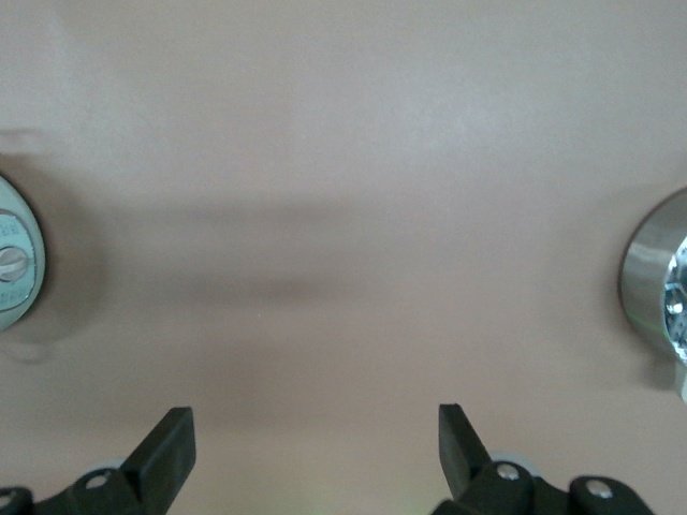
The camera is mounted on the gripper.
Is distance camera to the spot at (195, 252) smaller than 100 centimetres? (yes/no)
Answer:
yes
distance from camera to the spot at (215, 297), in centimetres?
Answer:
56.5 centimetres
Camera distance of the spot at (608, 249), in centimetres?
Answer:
51.9 centimetres
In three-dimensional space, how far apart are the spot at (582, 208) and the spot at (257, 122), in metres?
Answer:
0.413 metres
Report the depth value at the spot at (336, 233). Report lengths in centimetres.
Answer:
53.4 centimetres
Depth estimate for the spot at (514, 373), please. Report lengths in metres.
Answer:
0.568 metres
